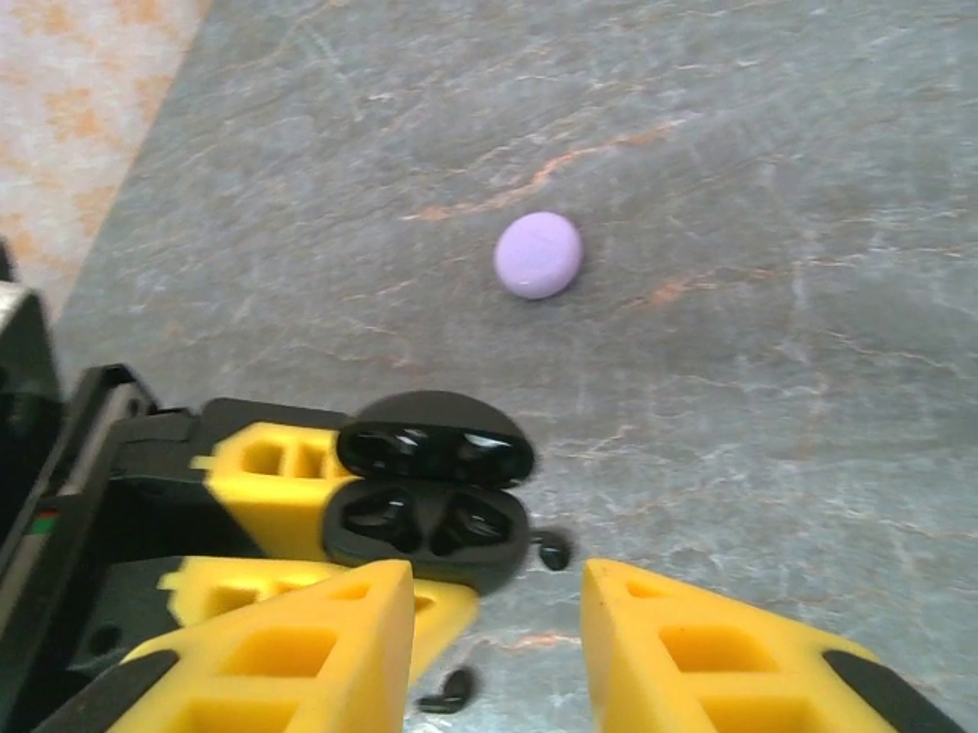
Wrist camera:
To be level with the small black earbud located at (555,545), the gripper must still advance 14.9 cm.
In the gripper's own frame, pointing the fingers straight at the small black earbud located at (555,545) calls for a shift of 2.8 cm to the right and 13.1 cm down.
